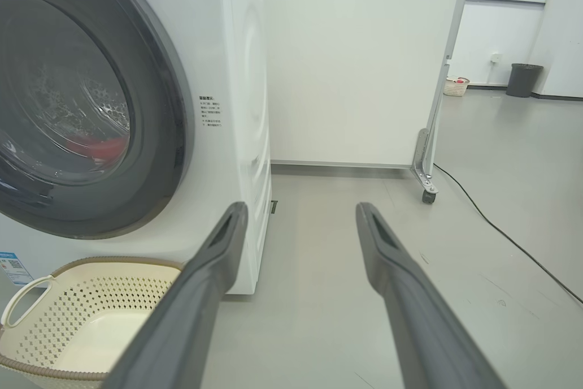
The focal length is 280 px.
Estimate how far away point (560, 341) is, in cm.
55.8
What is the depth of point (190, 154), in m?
0.416
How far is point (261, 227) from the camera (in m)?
0.714
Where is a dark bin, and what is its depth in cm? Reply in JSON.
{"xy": [526, 80], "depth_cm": 231.7}
